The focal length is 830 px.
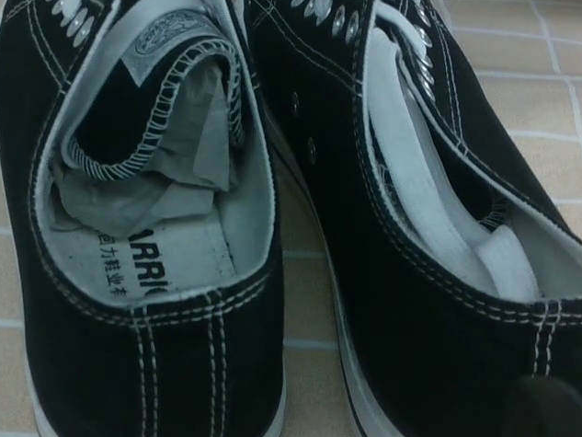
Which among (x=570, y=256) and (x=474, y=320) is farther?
(x=570, y=256)

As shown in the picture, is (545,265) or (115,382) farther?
(545,265)

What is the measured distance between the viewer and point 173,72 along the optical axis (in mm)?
221

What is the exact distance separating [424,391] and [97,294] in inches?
3.28

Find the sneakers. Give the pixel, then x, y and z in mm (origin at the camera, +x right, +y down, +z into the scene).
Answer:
(142,197), at (-45, -6, 248)

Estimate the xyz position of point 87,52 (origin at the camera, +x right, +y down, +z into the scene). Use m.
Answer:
(-0.057, -0.046, 0.230)

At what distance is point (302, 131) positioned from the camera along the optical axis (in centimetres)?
27.0

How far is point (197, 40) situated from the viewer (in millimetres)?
224

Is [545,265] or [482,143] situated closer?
[545,265]

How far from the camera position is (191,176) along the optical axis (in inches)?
9.65

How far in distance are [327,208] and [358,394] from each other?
0.183 ft

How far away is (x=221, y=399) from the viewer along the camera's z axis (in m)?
0.180

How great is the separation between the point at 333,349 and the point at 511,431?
147mm

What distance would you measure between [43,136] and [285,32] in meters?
0.106

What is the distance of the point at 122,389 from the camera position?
0.574 ft

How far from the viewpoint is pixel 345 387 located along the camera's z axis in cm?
25.4

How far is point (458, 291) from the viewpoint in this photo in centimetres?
18.6

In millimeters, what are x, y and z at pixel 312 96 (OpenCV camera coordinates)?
(7, -39, 263)
